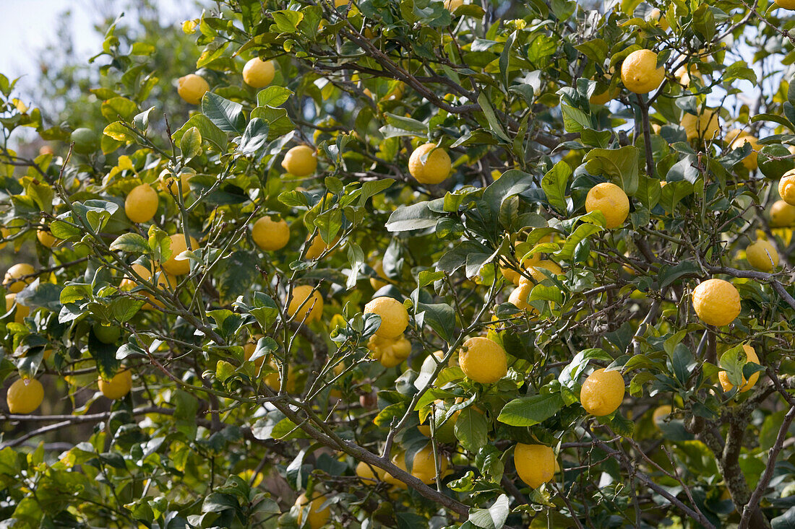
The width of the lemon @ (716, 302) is six centimetres.
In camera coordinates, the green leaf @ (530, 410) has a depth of one hundred forty centimetres.
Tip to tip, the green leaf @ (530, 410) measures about nine centimetres.
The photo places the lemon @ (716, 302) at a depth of one hundred thirty-eight centimetres.
